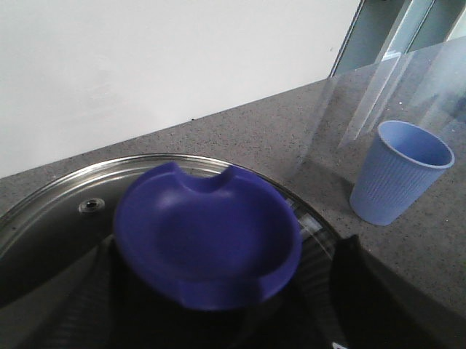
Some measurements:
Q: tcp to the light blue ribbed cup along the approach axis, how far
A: ~9.0 in
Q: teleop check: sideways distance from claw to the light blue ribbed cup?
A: 6.7 in to the right
